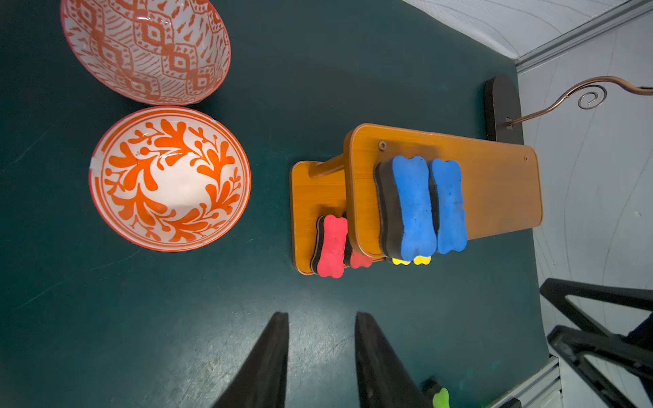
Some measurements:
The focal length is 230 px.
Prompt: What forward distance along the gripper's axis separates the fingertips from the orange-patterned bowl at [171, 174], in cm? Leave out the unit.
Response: 14.8

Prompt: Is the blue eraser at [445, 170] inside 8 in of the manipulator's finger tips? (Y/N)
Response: Y.

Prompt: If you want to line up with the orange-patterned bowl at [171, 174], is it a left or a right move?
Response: left

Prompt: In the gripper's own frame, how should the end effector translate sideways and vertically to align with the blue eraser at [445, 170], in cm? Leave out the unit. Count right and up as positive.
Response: 9.9, 2.3

